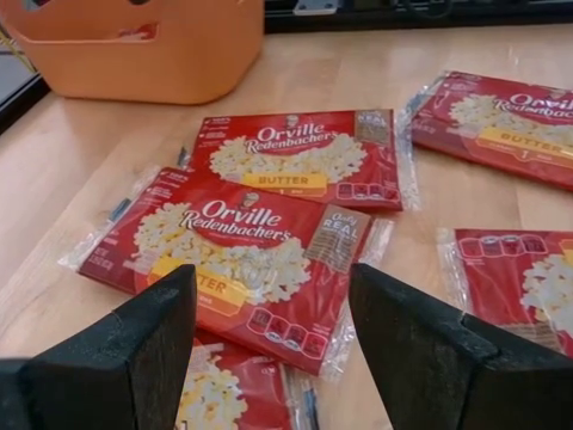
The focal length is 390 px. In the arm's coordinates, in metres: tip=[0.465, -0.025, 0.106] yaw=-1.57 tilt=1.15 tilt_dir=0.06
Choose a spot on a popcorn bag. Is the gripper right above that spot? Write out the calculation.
Popcorn bag: at (245, 394)
Going straight down, the gripper lands at: (293, 412)
Error right in the picture ≈ -0.022 m
Error up in the picture ≈ 0.008 m
Picture right, in the arm's axes = (cos(yaw), sin(yaw)) = (cos(-1.57), sin(-1.57)) = (0.001, -1.000)
Picture up, in the arm's axes = (-sin(yaw), cos(yaw)) = (1.000, 0.001)
Move = error right · picture right + error up · picture up = -0.022 · (0.001, -1.000) + 0.008 · (1.000, 0.001) = (0.008, 0.022) m
Goal = tip + move = (0.465, -0.025) + (0.008, 0.022) = (0.473, -0.003) m
Length of the move = √(0.008² + 0.022²) = 0.023 m
Lined up (within 0.02 m)? 0.023 ≥ 0.02, so no
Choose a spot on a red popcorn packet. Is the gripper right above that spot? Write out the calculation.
Red popcorn packet: at (327, 157)
Going straight down, the gripper lands at: (293, 412)
Error right in the picture ≈ 0.043 m
Error up in the picture ≈ 0.171 m
Picture right, in the arm's axes = (cos(yaw), sin(yaw)) = (cos(-1.57), sin(-1.57)) = (0.001, -1.000)
Picture up, in the arm's axes = (-sin(yaw), cos(yaw)) = (1.000, 0.001)
Move = error right · picture right + error up · picture up = 0.043 · (0.001, -1.000) + 0.171 · (1.000, 0.001) = (0.171, -0.043) m
Goal = tip + move = (0.465, -0.025) + (0.171, -0.043) = (0.636, -0.068) m
Length of the move = √(0.171² + (-0.043)²) = 0.176 m
Lined up (within 0.02 m)? 0.176 ≥ 0.02, so no
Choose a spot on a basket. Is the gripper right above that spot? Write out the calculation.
Basket: at (166, 51)
Going straight down, the gripper lands at: (293, 412)
Error right in the picture ≈ -0.084 m
Error up in the picture ≈ 0.295 m
Picture right, in the arm's axes = (cos(yaw), sin(yaw)) = (cos(-1.57), sin(-1.57)) = (0.001, -1.000)
Picture up, in the arm's axes = (-sin(yaw), cos(yaw)) = (1.000, 0.001)
Move = error right · picture right + error up · picture up = -0.084 · (0.001, -1.000) + 0.295 · (1.000, 0.001) = (0.295, 0.084) m
Goal = tip + move = (0.465, -0.025) + (0.295, 0.084) = (0.760, 0.059) m
Length of the move = √(0.295² + 0.084²) = 0.307 m
Lined up (within 0.02 m)? 0.307 ≥ 0.02, so no
